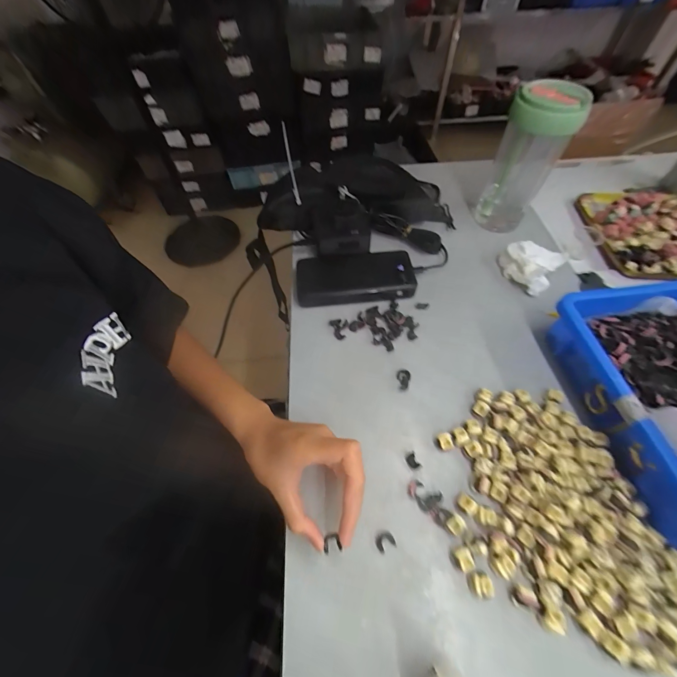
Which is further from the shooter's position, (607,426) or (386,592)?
(607,426)

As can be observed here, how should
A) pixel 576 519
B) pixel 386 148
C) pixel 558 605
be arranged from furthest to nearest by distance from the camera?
1. pixel 386 148
2. pixel 576 519
3. pixel 558 605

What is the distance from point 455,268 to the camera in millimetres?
440

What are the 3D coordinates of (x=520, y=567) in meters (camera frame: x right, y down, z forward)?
(0.149, 0.187, 0.250)

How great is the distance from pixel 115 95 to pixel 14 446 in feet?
5.353

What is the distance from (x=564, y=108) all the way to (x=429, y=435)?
0.393 m

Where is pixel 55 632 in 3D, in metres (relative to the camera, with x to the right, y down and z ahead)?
(-0.351, 0.365, 0.381)

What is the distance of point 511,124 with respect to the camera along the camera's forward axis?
39.5 cm

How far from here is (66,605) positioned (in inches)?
15.84

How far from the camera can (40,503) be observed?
452 millimetres

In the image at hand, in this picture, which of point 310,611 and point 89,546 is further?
point 89,546

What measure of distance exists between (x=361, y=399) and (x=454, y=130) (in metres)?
2.544

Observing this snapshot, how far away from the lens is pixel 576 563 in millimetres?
247

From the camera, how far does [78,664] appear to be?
0.371 meters

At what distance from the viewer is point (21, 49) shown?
1318mm

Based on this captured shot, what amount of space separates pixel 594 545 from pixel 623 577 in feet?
0.087

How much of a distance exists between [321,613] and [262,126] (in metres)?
1.787

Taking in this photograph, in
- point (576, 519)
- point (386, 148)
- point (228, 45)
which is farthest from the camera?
point (386, 148)

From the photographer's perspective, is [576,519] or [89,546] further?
[89,546]

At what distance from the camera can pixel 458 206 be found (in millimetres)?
519

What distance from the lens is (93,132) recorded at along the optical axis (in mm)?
1459

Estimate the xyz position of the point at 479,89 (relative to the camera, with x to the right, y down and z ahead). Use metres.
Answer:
(0.922, -1.632, 2.012)

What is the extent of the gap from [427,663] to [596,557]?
5.97 inches
